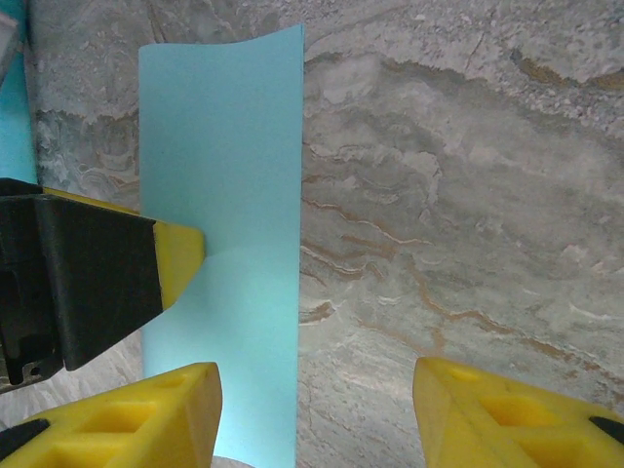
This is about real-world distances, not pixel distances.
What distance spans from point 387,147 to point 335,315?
2.61 inches

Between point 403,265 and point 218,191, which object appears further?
point 218,191

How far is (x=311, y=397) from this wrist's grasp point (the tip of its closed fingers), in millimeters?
73

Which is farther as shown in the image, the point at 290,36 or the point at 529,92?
the point at 290,36

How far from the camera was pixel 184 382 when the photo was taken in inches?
3.11

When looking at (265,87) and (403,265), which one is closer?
(403,265)

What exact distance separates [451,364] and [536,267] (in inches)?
1.69

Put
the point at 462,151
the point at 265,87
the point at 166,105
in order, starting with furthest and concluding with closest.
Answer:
the point at 166,105 > the point at 265,87 > the point at 462,151

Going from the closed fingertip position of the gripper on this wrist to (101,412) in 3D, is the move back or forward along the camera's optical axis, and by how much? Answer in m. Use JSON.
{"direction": "back", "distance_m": 0.024}

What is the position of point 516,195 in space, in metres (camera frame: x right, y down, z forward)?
(0.058, -0.011, 0.109)

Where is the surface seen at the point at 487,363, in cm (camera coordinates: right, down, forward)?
(5.4, 3.9, 11.6)

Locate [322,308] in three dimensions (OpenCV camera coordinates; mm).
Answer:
(4, 30, 153)

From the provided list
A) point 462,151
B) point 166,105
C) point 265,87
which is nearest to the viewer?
point 462,151

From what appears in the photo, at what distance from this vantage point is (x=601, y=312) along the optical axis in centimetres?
9.8

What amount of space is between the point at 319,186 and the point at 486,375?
0.093 m

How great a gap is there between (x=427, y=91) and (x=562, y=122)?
4.0 cm

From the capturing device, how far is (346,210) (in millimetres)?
144

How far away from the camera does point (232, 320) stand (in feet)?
0.609

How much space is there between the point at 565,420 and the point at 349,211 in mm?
94

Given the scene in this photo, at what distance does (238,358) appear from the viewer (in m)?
0.185

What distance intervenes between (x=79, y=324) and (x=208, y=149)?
9.9cm

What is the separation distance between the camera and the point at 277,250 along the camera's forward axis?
165mm

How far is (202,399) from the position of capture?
8.2 cm

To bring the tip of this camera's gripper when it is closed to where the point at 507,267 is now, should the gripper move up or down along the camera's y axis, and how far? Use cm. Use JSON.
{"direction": "up", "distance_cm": 2.6}

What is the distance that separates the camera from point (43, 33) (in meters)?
0.308

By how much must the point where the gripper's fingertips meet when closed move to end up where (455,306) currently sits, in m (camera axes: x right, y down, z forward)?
(0.044, -0.012, 0.028)

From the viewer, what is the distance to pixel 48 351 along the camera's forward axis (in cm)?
13.0
